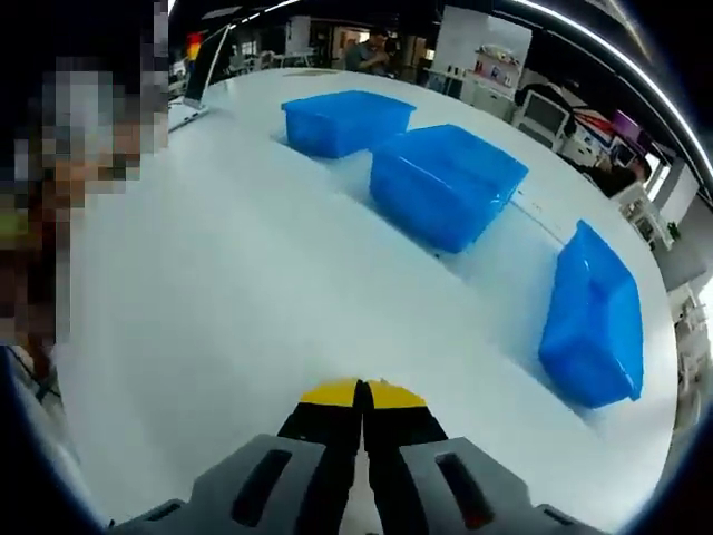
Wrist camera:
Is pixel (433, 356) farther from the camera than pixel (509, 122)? No.
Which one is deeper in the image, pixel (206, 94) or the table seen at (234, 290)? Pixel (206, 94).
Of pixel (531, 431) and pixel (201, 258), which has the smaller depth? Pixel (531, 431).
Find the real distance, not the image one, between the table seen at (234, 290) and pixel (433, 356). Roughly 5.8 inches.
